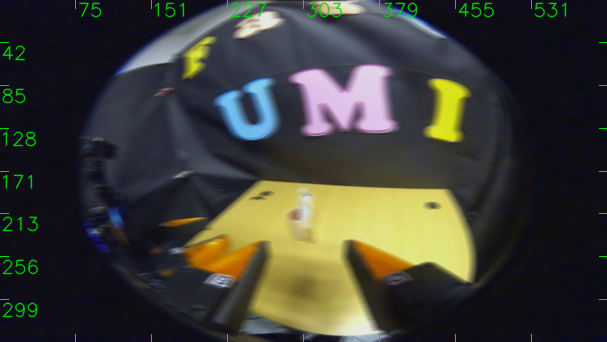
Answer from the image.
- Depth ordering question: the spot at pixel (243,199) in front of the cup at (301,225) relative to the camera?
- no
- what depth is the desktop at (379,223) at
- About 0.537 meters from the camera.
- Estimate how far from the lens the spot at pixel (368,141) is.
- It's about 0.593 meters away.
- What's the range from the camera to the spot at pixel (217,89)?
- 0.585 meters or so.
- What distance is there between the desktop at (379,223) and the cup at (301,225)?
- They're about 0.320 meters apart.
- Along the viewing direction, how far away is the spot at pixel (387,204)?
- Looks like 0.633 meters.
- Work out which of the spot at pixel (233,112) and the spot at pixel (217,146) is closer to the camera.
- It's the spot at pixel (233,112).
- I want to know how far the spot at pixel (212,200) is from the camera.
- Approximately 1.041 meters.
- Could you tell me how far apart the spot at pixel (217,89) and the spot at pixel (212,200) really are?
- About 0.915 meters, straight-line.
